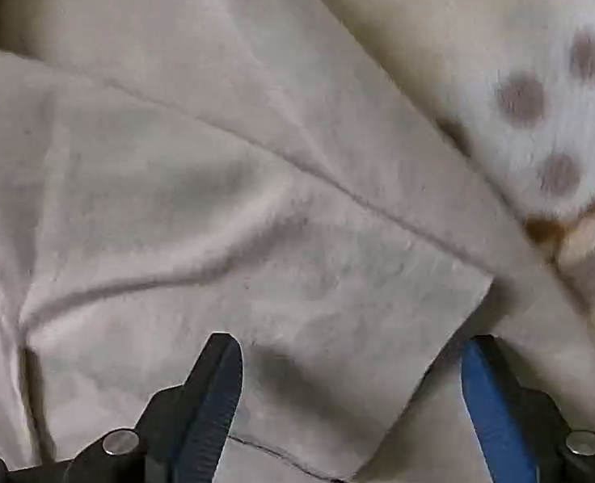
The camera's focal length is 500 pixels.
Q1. The point at (47, 378): more than 0.4 m from the lens or not?
A1. no

Q2. I'd like the distance from the camera to the point at (142, 369). In m, please. No need to be exact. Reply in plain English.
A2. From the viewpoint of this photo, the point at (142, 369) is 0.15 m away.

Q3. Please report the distance between the lens and the point at (193, 186). In m, please. No need to be exact. Reply in plain English.
A3. The picture puts the point at (193, 186) at a depth of 0.13 m.

Q4. Range to the point at (293, 244), in m? No need to be exact. Reply in plain English.
A4. The range from the camera to the point at (293, 244) is 0.12 m.

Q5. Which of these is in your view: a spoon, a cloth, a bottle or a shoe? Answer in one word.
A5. Cloth

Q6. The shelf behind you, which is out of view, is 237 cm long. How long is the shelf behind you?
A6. 237 cm

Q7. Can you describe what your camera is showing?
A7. A folded, pale greyish-beige cloth lies below my two gripper fingers, with a light fabric with brownish spots showing at the upper right.

